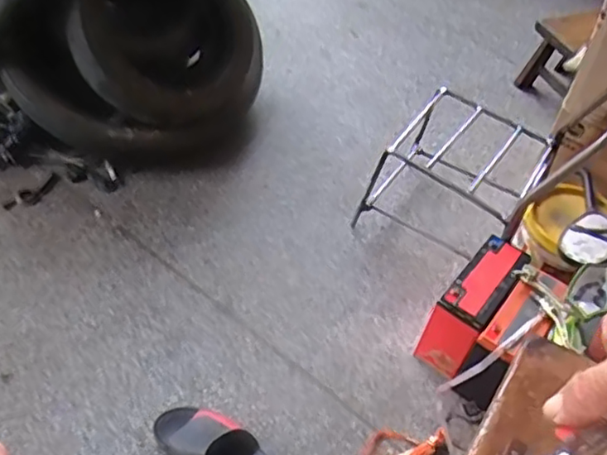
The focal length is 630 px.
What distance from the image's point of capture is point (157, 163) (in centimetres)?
131.5

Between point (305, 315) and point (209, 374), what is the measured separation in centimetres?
19.8

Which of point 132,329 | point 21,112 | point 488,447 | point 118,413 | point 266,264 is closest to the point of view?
point 488,447

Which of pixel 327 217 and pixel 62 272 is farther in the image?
pixel 327 217

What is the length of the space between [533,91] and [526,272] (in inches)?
34.26

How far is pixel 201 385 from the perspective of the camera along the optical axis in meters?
1.005

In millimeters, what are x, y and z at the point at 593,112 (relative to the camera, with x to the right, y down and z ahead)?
(528, -209, 1148)

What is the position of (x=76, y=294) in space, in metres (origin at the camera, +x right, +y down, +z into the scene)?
(-0.393, 0.116, 1.092)

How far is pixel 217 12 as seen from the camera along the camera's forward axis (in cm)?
137.0

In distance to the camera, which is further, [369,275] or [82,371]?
[369,275]

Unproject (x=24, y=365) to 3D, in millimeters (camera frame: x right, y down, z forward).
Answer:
(-442, 218, 997)

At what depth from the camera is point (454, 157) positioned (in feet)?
4.993

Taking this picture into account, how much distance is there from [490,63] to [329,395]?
1117 mm

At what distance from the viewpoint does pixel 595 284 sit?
0.947 m

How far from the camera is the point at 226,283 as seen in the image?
3.742 feet

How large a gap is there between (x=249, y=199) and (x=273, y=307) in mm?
282

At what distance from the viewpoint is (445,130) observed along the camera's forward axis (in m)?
1.548

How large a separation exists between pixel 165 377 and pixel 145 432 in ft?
0.309

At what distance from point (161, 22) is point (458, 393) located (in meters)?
0.973

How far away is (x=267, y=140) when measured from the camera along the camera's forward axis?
55.63 inches

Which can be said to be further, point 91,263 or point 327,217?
point 327,217

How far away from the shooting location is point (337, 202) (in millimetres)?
1306

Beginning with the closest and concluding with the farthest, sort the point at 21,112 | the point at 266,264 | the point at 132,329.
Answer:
the point at 132,329, the point at 266,264, the point at 21,112
